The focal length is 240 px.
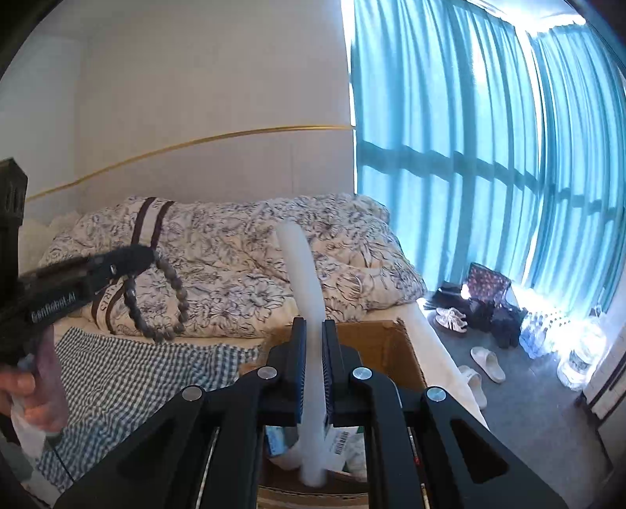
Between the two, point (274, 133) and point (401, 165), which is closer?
point (274, 133)

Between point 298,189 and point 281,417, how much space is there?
4.150 feet

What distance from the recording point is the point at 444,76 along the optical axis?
1032 millimetres

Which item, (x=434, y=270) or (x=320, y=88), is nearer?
(x=320, y=88)

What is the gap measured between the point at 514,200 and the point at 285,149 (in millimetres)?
1650

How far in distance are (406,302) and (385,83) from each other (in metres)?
1.21

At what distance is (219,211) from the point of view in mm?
953

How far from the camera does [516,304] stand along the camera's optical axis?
1.36 m

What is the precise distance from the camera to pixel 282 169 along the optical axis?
1.22 metres

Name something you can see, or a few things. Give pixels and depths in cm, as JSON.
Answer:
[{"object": "cardboard box", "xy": [386, 347], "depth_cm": 39.1}, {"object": "long white tube", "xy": [303, 289], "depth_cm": 12.3}]

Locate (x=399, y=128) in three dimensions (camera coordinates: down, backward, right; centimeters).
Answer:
(-72.4, -120.3, 49.7)

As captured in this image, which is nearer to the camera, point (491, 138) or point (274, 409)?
point (274, 409)

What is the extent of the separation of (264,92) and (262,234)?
83.0 centimetres

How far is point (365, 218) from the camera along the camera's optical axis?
82.0 centimetres

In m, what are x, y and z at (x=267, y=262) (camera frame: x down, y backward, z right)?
(0.025, -0.731, -0.137)

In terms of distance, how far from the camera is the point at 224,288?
67.7cm

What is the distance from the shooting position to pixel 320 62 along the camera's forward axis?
0.99 m

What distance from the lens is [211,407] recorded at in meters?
0.06
